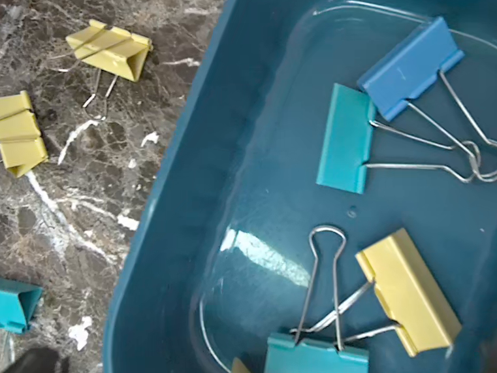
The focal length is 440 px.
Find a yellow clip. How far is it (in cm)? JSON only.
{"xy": [411, 297], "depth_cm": 21.0}
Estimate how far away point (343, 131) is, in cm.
23.2
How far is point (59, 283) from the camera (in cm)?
28.5
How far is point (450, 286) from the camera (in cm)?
21.9
